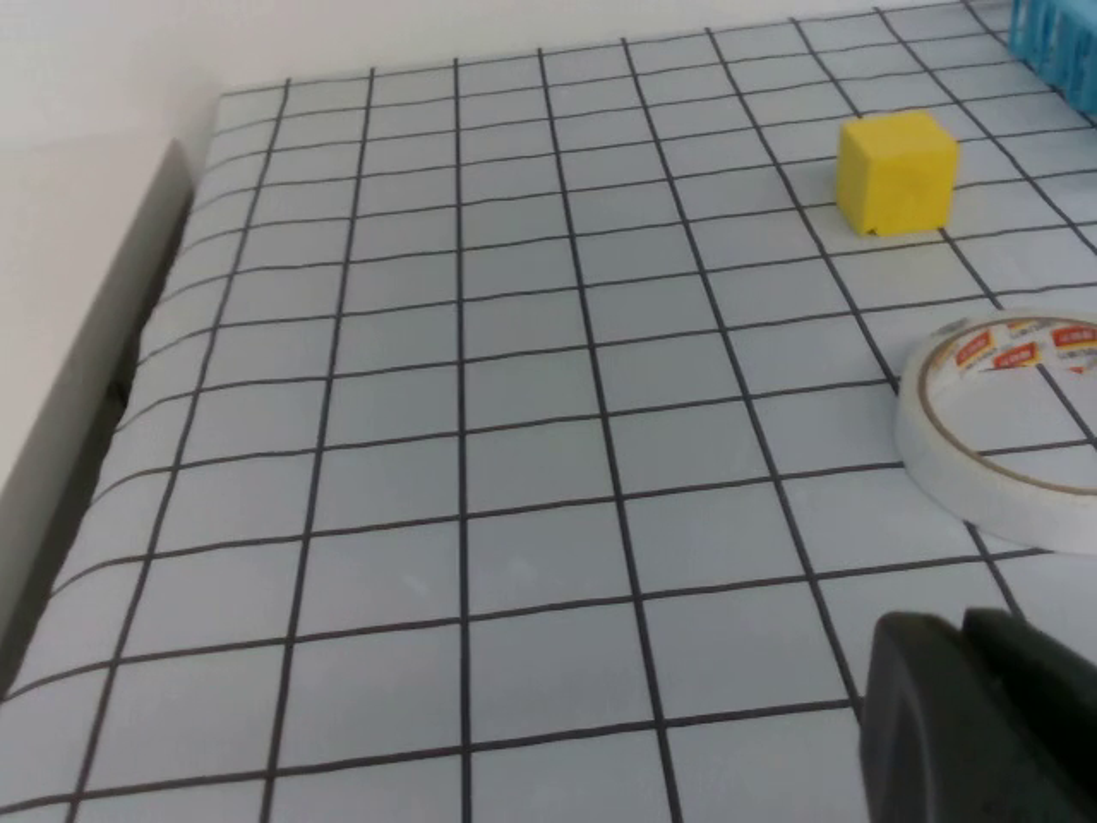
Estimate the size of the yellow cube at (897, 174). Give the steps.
Physical span ≈ 5.1 cm
Endpoints: (897, 114), (897, 232)
Span in pixels = 232 - 114 = 118 px
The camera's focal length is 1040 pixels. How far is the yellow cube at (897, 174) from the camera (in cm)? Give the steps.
Depth = focal length * physical span / span in pixels = 1040 * 5.1 / 118 = 44.9 cm
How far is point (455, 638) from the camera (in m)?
0.303
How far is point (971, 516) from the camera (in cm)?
31.9
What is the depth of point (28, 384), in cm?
47.3
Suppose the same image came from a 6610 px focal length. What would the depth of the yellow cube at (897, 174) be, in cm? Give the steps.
Depth = focal length * physical span / span in pixels = 6610 * 5.1 / 118 = 285.7 cm
